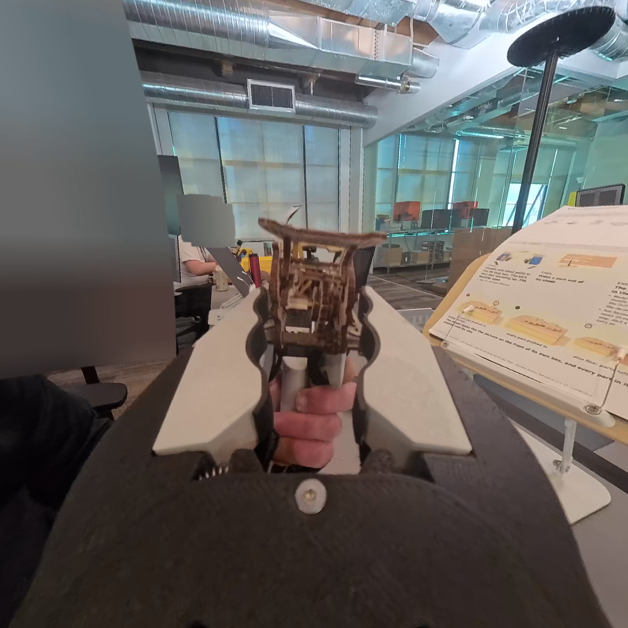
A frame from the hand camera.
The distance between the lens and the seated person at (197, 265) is 213.1 cm.
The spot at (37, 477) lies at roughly 26.4 cm from the camera.
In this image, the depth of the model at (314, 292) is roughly 14.4 cm.
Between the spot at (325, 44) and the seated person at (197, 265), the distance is 268.5 cm.
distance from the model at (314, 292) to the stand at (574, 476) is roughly 54.3 cm
